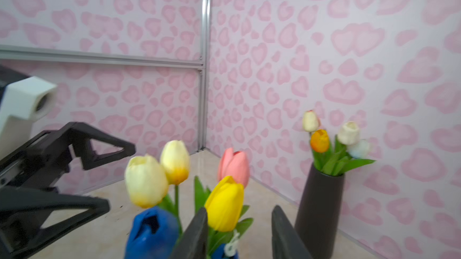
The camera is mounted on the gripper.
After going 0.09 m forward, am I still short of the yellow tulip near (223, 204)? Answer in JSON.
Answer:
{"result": false}
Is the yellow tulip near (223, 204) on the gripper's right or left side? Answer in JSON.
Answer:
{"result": "left"}
